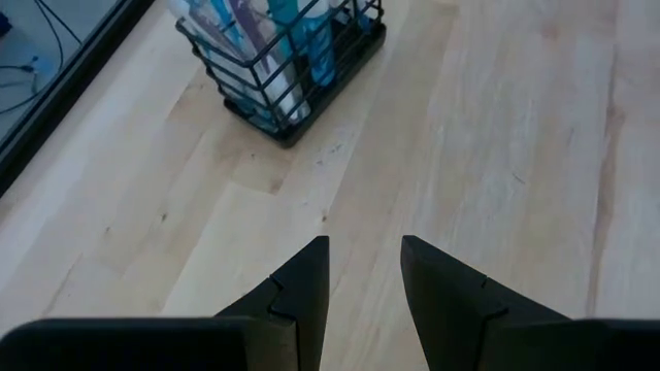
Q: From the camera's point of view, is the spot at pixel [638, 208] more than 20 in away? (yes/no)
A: no
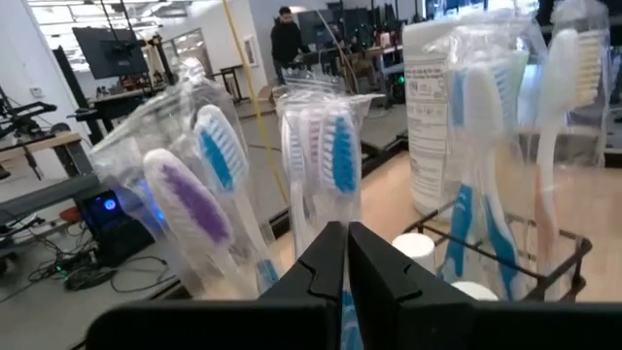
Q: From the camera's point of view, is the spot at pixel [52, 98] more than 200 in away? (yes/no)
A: no
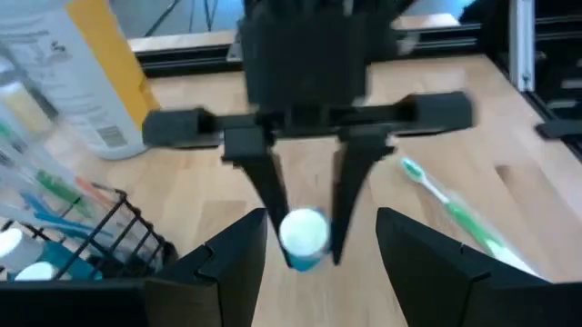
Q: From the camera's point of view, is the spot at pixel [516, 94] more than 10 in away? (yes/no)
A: yes
